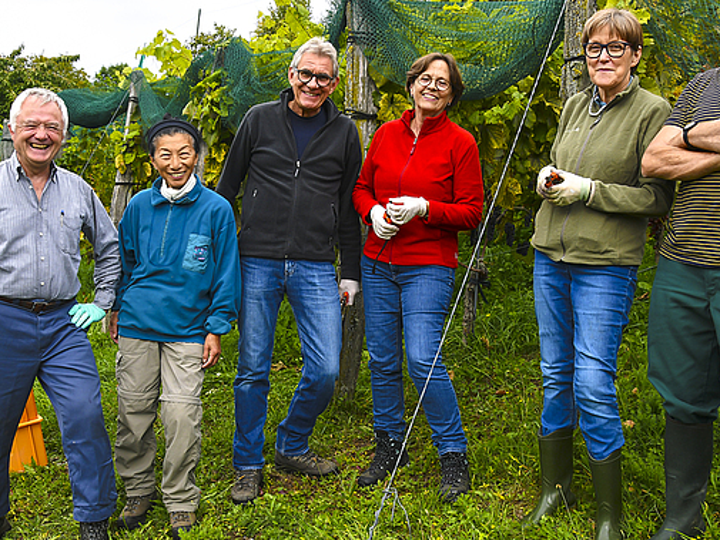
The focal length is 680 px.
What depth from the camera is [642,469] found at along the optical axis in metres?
2.75

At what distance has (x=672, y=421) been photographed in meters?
2.27

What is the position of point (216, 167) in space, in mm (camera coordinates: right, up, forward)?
(-1065, 763, 5086)

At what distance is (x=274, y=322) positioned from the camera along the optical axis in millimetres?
3021

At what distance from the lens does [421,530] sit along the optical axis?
2.62 meters

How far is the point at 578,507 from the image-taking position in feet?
8.47

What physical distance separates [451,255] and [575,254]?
615 millimetres

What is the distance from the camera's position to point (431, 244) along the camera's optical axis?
277 centimetres

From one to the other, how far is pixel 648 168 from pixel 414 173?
3.13ft

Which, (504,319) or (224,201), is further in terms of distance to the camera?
(504,319)

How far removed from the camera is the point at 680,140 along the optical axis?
2.05 metres

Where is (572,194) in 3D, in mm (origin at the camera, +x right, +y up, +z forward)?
(718, 255, 2256)

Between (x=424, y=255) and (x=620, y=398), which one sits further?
(x=620, y=398)

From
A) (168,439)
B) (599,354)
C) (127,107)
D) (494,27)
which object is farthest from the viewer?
(127,107)

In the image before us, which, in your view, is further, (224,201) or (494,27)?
(494,27)

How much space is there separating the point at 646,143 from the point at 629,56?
0.30 m

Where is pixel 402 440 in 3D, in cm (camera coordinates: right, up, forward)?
(20, -78, 310)

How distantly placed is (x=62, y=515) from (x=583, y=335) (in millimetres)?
2312

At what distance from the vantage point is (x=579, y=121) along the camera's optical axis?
2434 mm

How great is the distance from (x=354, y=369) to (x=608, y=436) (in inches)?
72.1

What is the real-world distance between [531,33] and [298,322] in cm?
177

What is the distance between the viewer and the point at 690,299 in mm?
2108

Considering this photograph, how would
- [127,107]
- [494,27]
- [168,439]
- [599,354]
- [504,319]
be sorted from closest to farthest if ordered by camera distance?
[599,354], [168,439], [494,27], [504,319], [127,107]
